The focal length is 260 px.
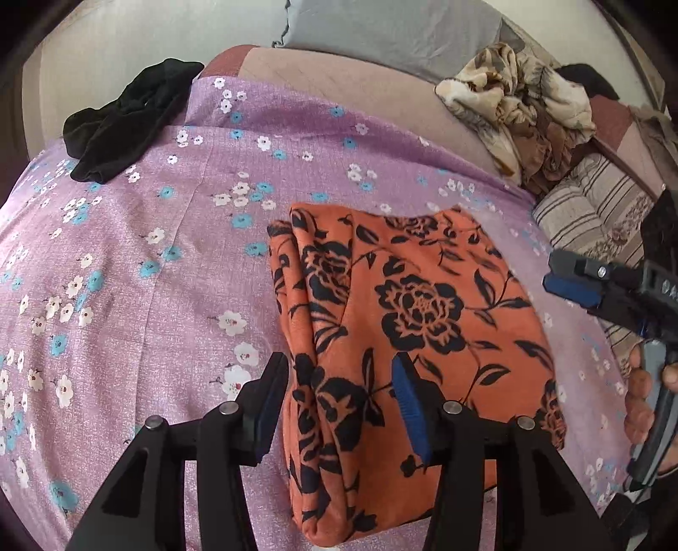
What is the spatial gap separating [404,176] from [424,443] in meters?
0.450

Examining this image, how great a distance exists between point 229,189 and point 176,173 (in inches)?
4.13

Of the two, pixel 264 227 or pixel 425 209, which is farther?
pixel 425 209

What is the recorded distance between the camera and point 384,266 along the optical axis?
0.182m

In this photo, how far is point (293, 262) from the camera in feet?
0.541

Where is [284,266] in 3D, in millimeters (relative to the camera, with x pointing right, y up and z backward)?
(-35, 16, -167)

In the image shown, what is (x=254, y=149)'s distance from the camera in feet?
1.190

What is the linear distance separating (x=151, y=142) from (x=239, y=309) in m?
0.388

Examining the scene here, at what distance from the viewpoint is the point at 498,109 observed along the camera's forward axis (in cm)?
39.9

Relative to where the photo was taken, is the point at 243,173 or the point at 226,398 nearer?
the point at 226,398

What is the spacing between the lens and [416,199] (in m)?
0.391

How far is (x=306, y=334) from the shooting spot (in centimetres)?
13.6

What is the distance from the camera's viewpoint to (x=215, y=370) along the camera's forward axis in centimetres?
16.1

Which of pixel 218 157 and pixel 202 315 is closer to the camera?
pixel 202 315

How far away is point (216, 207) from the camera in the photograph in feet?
0.899

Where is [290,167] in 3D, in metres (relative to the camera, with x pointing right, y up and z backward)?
(-0.073, 0.188, -0.359)

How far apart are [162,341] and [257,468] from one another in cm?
11.5

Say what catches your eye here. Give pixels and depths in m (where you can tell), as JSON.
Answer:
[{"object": "grey pillow", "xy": [381, 30]}, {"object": "crumpled black cloth", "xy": [123, 118]}, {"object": "purple sheet", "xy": [148, 263], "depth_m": 0.201}, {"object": "striped pillow", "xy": [593, 208]}, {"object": "orange cloth", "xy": [406, 321]}]
